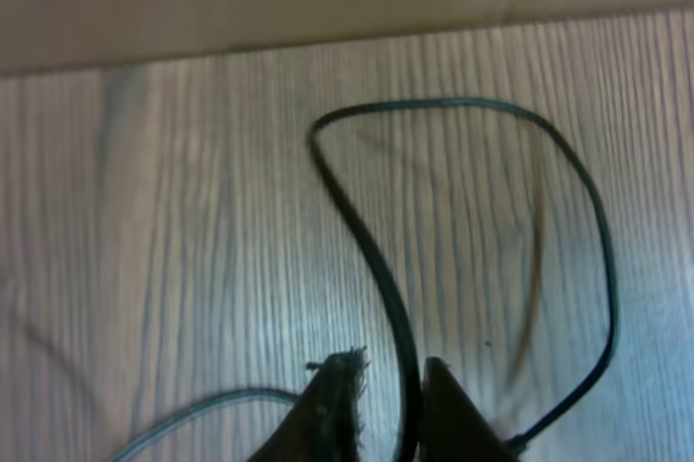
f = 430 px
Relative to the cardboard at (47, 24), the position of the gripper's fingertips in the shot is lower.
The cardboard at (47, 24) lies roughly 23cm from the fingertips.
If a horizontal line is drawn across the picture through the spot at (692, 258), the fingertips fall below it.
